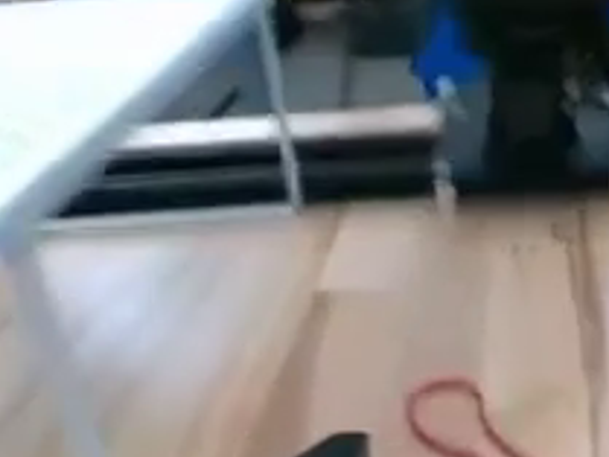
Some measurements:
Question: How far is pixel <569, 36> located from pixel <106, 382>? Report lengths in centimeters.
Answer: ~31.6 centimeters.

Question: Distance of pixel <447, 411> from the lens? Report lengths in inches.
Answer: ~15.1 inches.

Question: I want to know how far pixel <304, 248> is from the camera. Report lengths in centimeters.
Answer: ~55.3 centimeters.

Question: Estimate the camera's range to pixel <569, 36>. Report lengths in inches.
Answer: ~21.3 inches.

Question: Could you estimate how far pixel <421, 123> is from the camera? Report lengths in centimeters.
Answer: ~66.7 centimeters.

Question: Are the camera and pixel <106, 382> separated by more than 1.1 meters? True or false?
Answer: False.

